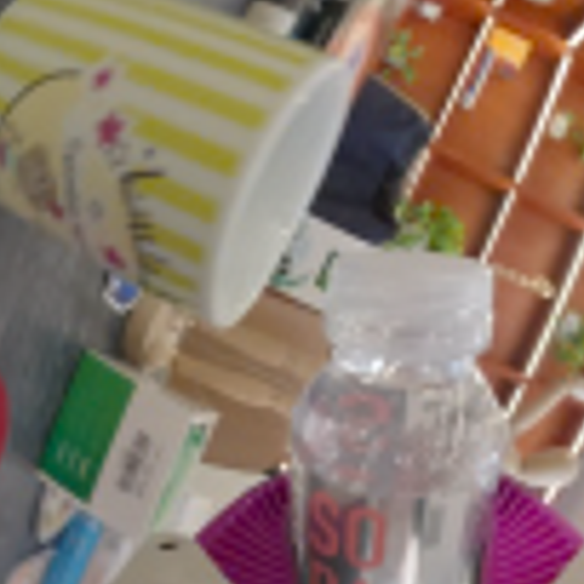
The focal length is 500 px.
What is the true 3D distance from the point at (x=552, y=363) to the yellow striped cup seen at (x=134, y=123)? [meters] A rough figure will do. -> 2.5 m
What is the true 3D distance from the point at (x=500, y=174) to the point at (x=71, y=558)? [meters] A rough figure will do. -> 2.3 m
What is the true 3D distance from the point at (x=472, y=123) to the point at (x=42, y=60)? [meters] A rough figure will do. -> 2.4 m
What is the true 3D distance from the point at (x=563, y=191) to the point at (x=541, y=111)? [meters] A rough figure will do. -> 0.4 m
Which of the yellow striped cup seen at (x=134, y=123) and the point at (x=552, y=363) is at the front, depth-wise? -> The yellow striped cup seen at (x=134, y=123)
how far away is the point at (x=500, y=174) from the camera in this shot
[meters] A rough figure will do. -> 2.2 m
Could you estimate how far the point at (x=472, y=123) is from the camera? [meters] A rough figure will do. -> 2.2 m
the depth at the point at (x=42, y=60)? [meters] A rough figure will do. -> 0.1 m
